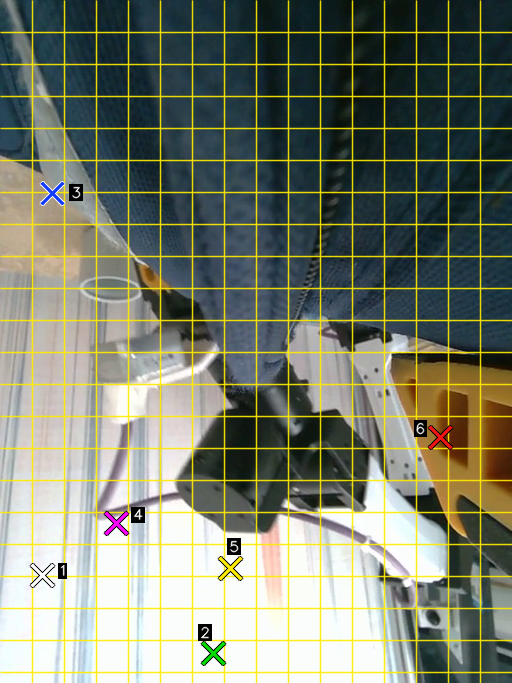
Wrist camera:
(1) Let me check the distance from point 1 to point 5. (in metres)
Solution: About 0.278 meters.
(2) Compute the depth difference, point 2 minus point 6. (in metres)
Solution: About 0.556 meters.
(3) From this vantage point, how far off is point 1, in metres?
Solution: About 0.554 meters.
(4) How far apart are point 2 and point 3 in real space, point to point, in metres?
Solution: About 0.669 meters.
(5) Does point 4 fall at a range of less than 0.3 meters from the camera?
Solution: No.
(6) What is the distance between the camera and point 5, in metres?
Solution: About 0.674 meters.
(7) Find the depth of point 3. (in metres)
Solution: About 0.447 meters.
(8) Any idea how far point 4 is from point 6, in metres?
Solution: About 0.643 meters.
